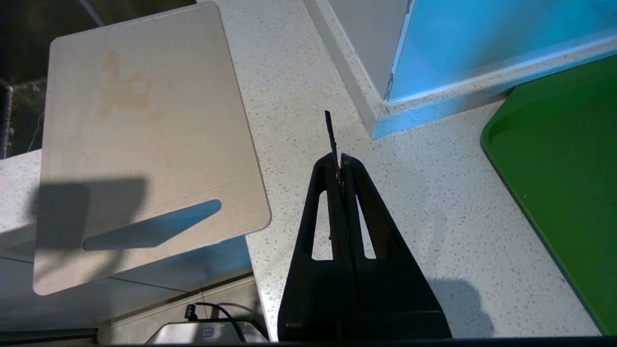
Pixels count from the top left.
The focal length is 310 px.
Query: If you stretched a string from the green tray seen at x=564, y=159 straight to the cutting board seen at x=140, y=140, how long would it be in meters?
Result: 0.506
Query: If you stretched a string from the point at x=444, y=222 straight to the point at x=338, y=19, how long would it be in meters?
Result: 0.283
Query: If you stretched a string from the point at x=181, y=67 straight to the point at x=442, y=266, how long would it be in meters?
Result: 0.409
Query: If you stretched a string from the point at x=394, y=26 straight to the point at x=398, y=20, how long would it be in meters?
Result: 0.008
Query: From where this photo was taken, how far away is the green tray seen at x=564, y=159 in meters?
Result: 0.355
